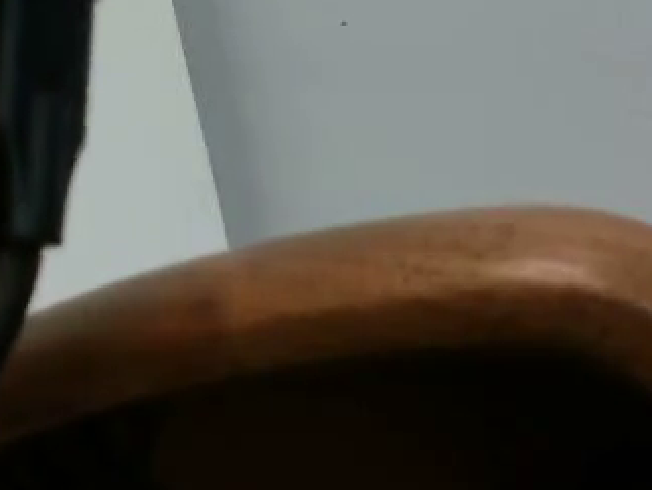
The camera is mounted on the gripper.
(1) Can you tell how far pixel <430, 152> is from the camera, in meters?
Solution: That's 0.613 m.
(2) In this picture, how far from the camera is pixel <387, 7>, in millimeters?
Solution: Around 588 mm.
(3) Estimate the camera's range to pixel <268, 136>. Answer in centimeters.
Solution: Roughly 65.5 cm.
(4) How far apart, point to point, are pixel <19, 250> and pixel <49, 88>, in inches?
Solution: They're about 0.4 in apart.
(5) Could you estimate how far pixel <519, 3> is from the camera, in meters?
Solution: About 0.557 m.
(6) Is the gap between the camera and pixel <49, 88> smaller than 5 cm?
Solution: No.
